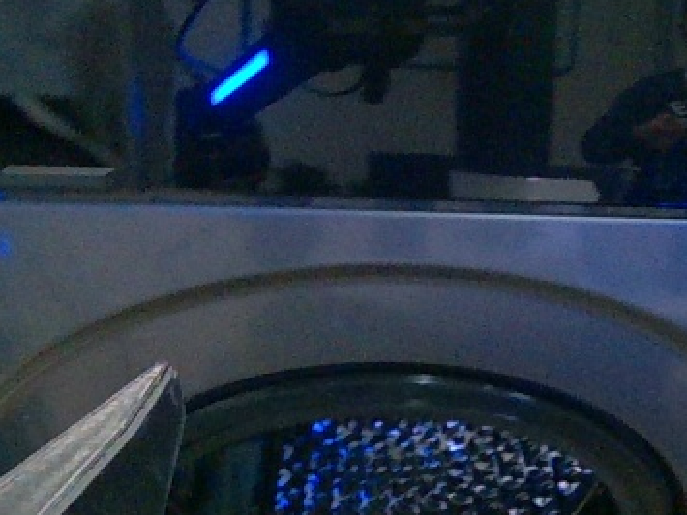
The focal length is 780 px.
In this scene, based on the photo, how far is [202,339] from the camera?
0.36 m

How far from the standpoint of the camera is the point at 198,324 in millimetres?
350

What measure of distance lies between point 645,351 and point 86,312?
251mm

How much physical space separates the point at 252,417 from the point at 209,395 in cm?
2.6

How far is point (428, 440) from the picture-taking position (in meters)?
0.71

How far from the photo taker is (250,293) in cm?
33.7

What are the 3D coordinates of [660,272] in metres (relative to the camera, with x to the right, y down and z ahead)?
(0.134, 0.006, 0.316)

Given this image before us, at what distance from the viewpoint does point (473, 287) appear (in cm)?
33.0

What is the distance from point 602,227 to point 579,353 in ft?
0.25

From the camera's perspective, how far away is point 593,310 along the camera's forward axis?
333 mm

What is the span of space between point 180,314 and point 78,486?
0.27 meters

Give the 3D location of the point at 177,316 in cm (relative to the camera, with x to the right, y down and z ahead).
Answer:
(-7.2, 2.6, 34.7)

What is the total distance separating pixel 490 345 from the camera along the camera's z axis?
0.35m

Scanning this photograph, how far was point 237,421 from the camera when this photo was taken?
39.7 cm

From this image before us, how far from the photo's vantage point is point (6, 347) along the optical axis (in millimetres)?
352

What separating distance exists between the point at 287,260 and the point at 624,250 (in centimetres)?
13.9

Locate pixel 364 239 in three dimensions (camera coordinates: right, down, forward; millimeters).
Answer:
(9, -7, 314)

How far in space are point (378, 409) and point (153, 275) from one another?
133 millimetres
